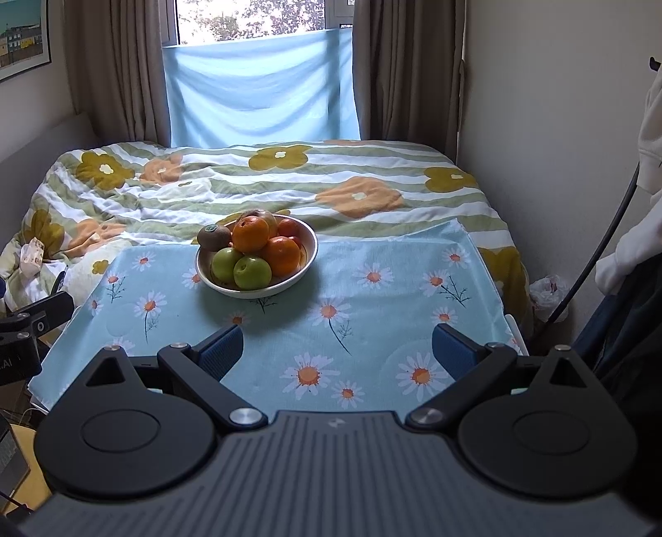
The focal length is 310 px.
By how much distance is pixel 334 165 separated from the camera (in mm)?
1192

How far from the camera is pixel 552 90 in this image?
2.237 feet

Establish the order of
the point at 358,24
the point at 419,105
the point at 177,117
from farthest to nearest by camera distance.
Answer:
1. the point at 177,117
2. the point at 419,105
3. the point at 358,24

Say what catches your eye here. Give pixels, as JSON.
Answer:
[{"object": "cable", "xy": [599, 247]}]

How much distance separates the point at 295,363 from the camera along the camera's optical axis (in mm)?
357

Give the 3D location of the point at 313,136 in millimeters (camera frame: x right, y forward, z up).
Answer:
(-126, 1673, 677)

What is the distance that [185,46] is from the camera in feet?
4.197

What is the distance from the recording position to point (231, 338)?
116mm

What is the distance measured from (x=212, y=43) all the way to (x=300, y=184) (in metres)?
1.083

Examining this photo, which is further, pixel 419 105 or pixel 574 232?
pixel 419 105

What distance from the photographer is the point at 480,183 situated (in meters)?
1.281

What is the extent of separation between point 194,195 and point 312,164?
1.588 ft

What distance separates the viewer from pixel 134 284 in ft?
1.501

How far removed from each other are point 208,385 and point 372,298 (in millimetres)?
381

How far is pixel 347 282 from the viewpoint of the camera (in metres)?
0.463

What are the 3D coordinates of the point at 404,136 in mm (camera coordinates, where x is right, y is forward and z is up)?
(372, 1553, 639)

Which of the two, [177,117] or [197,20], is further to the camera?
[177,117]

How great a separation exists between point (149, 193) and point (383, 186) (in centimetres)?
94.0
